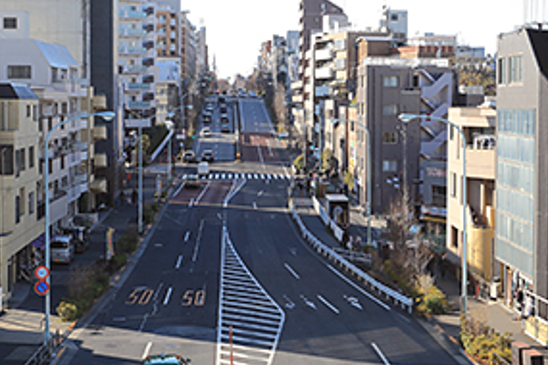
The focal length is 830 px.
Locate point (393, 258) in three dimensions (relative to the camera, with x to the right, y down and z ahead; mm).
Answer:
(6776, 4303, 48022)

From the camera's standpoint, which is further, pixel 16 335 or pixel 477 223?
pixel 477 223

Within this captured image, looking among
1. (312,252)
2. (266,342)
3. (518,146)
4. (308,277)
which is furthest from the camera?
(312,252)

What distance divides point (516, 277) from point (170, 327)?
1742 cm

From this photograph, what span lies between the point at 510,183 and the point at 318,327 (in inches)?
505

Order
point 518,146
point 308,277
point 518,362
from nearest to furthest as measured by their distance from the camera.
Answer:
point 518,362
point 518,146
point 308,277

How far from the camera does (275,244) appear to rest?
62401mm

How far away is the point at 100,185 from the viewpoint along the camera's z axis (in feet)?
260

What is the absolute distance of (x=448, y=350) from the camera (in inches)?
1328

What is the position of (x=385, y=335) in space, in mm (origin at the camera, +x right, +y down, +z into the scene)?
(4772, 6540, 36324)

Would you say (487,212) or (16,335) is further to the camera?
(487,212)

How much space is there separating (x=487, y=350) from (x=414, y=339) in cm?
450

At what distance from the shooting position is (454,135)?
53.2m

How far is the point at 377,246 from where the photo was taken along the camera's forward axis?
60.3m

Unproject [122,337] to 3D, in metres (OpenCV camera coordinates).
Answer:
(-6.54, 6.64, 35.98)

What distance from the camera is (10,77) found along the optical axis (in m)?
61.1

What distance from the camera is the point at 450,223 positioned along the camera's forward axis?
51133 millimetres

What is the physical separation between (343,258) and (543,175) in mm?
17780

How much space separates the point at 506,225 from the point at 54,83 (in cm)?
3654

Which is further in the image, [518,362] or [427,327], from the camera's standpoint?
[427,327]

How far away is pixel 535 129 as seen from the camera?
39.5 m

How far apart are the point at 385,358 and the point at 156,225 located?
4143cm
